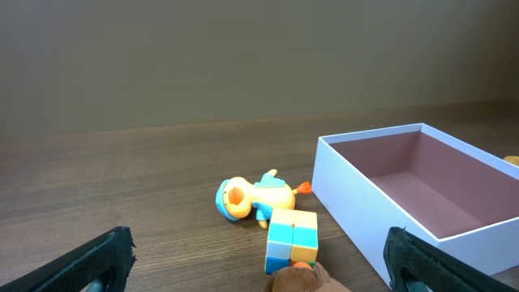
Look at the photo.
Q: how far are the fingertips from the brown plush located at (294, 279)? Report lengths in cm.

13.6 cm

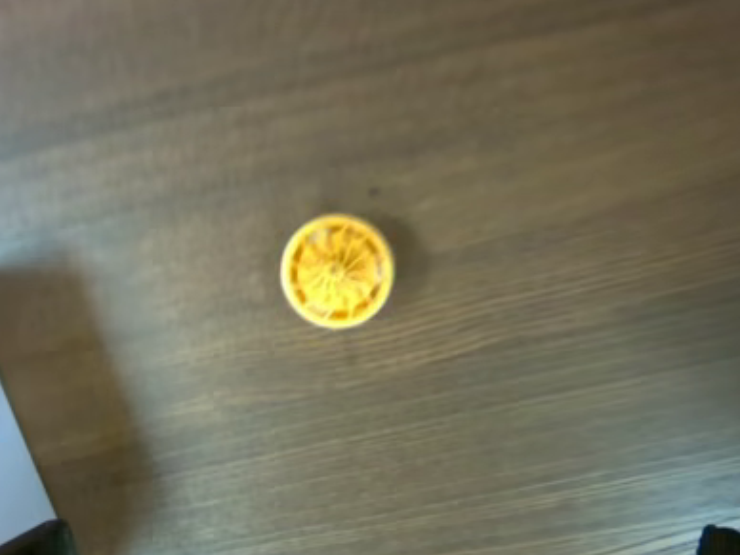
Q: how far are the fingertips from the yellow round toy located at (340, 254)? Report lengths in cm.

20.1 cm

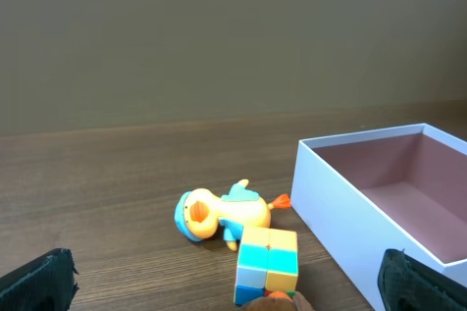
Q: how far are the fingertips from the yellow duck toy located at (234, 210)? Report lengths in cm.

23.3 cm

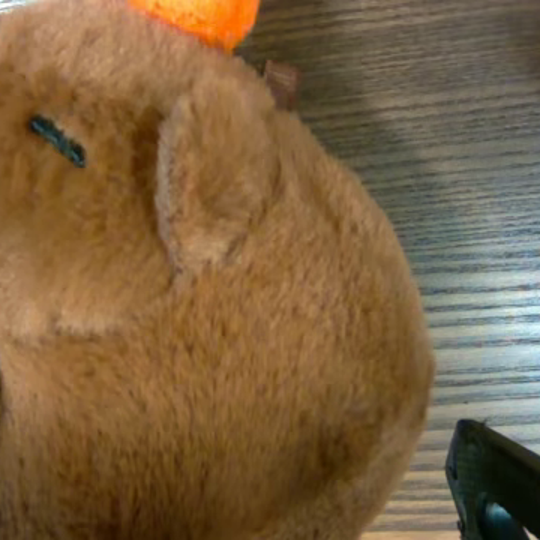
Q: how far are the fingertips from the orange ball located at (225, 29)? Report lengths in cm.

7.4 cm

